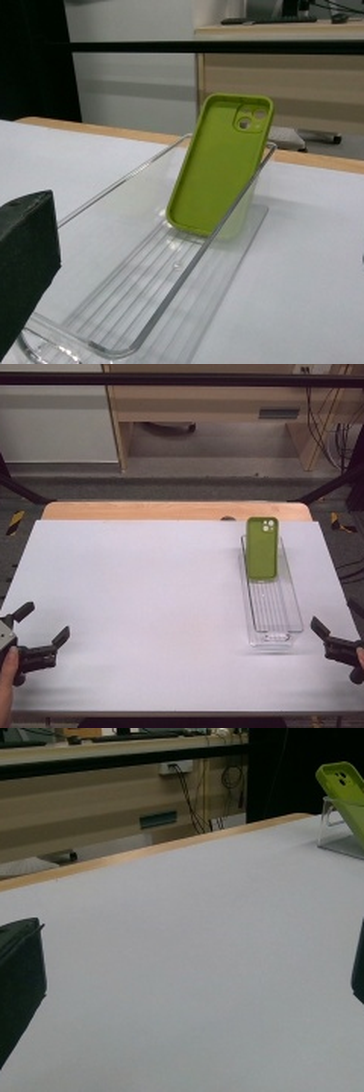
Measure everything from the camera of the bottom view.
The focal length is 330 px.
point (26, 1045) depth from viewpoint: 19.9 cm
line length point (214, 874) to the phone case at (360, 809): 21.1 cm
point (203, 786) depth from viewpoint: 168.7 cm
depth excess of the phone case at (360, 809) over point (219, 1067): 25.7 cm
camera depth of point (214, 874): 43.2 cm
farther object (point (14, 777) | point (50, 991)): Point (14, 777)
